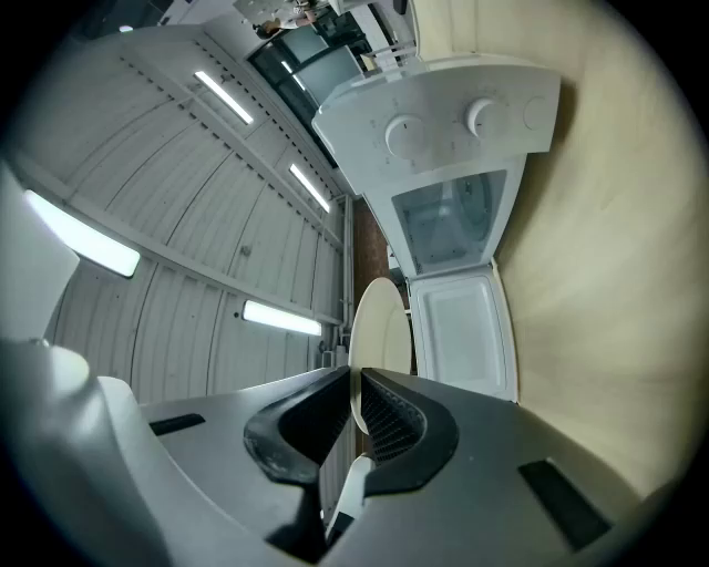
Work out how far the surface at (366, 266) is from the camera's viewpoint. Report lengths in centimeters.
356.8

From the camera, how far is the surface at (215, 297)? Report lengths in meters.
1.463

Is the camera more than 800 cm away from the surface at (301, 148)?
no

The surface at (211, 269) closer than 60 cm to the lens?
no

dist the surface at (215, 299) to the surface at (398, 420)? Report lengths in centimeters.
202.8

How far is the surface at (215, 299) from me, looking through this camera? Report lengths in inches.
57.3

